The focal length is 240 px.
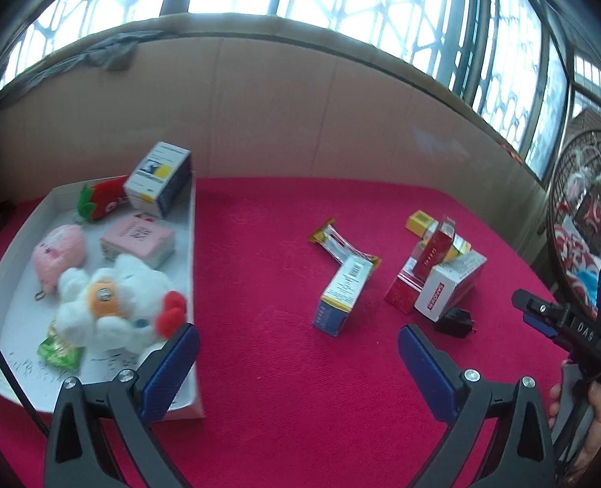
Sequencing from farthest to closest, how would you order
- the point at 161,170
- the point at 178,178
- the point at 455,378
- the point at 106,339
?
the point at 178,178 > the point at 161,170 > the point at 106,339 > the point at 455,378

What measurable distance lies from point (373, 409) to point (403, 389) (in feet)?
0.111

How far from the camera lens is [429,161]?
0.532 meters

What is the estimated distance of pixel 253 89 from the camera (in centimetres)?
31.5

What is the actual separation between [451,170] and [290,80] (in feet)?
1.764

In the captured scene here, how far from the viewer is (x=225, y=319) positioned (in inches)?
7.19

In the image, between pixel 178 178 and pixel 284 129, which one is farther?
pixel 284 129

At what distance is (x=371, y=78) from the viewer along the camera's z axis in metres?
0.356

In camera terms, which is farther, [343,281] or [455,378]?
[343,281]

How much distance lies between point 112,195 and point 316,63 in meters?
0.369

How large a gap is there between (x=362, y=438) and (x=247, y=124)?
0.425 meters

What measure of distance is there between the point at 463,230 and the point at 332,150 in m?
0.324

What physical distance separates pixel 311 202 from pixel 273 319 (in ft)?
0.726

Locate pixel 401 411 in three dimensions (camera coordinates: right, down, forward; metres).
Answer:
(0.079, 0.130, 0.138)

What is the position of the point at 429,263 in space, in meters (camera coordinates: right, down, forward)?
(0.124, 0.018, 0.202)

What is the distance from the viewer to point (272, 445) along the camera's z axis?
111 mm

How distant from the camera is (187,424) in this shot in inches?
4.25

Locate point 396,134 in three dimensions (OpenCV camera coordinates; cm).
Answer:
(21.0, -24.3, 45.3)

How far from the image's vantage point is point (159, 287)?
145 mm

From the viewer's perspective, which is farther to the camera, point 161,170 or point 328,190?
point 328,190

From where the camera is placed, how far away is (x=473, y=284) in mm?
257

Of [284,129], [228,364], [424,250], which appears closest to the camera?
[228,364]

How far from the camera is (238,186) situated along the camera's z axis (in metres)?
0.374
